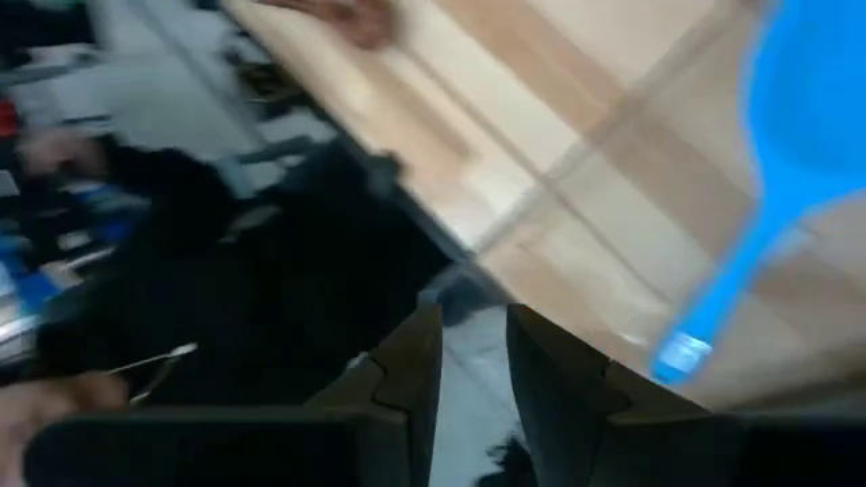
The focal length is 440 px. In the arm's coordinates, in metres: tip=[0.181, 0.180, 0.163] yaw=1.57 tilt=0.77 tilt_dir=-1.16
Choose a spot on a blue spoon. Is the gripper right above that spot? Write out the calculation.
Blue spoon: at (807, 89)
Going straight down, the gripper lands at: (693, 125)
Gap right in the picture ~ 0.036 m
Gap up in the picture ~ 0.025 m
Picture right, in the arm's axes = (cos(yaw), sin(yaw)) = (cos(1.57), sin(1.57)) = (0.001, 1.000)
Picture up, in the arm's axes = (-sin(yaw), cos(yaw)) = (-1.000, 0.001)
Move = gap right * picture right + gap up * picture up = 0.036 * (0.001, 1.000) + 0.025 * (-1.000, 0.001) = (-0.025, 0.036) m
New position = tip + move = (0.181, 0.180) + (-0.025, 0.036) = (0.156, 0.216) m
Length of the move = sqrt((-0.025)**2 + 0.036**2) = 0.044 m
Lined up (within 0.02 m)? 0.044 >= 0.02, so no
